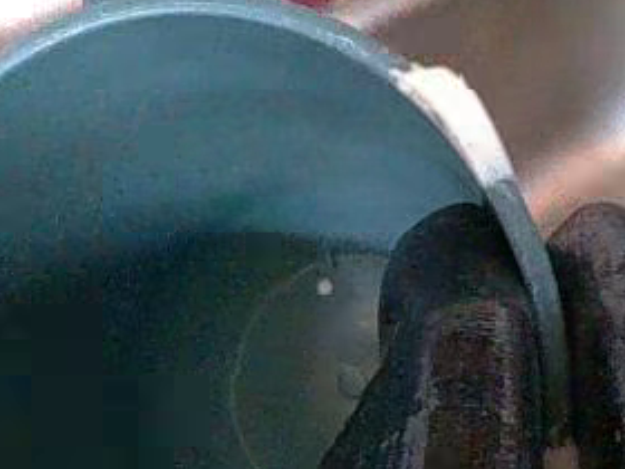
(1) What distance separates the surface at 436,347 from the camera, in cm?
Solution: approx. 6.1 centimeters
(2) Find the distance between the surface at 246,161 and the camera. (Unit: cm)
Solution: approx. 11.6 centimeters
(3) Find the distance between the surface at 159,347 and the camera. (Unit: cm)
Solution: approx. 13.0 centimeters
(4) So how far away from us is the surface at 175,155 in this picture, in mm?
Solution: approx. 110 millimeters
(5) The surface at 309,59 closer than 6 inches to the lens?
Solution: yes
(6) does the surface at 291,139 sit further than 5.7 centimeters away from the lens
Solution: yes
